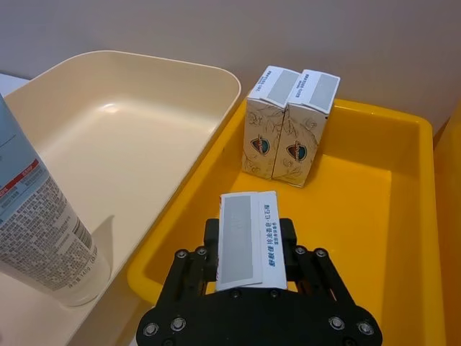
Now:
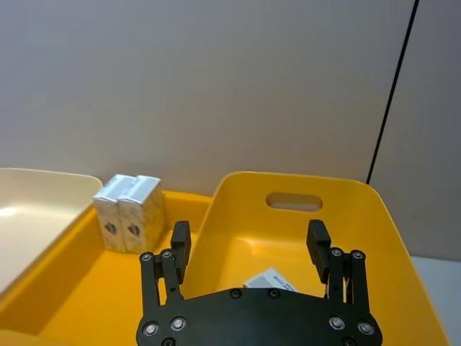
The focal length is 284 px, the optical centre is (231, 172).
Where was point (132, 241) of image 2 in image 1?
[288, 166]
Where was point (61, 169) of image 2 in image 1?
[178, 55]
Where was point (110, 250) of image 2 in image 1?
[249, 174]
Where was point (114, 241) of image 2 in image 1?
[258, 163]
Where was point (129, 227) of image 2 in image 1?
[290, 146]
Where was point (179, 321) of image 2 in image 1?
on the gripper
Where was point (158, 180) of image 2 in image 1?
[338, 79]
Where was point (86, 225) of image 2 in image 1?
[231, 138]
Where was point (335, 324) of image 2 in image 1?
on the gripper
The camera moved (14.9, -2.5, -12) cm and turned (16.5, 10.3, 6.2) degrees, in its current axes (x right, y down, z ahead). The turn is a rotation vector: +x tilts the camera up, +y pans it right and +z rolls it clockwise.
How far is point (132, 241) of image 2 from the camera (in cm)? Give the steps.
In image 1: (288, 166)
Lens distortion: small
Without the rotation = (288, 166) rotated by (-16.5, -10.3, -6.2) degrees = (240, 245)
Shift in x = 240 - 132 = 108 px
Pixels from centre = 240 - 231 = 9 px
Depth = (focal length * move right - pixels from centre * move ahead) / shift = (284 * 14.9 - 9 * (-12)) / 108 = (4231.6 - (-108)) / 108 = 4339.6 / 108 = 40.2 cm
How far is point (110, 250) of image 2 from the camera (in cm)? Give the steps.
In image 1: (249, 174)
Lens distortion: small
Without the rotation = (249, 174) rotated by (-16.5, -10.3, -6.2) degrees = (202, 259)
Shift in x = 202 - 110 = 92 px
Pixels from centre = 202 - 231 = -29 px
Depth = (focal length * move right - pixels from centre * move ahead) / shift = (284 * 14.9 - (-29) * (-12)) / 92 = (4231.6 - 348) / 92 = 3883.6 / 92 = 42.2 cm
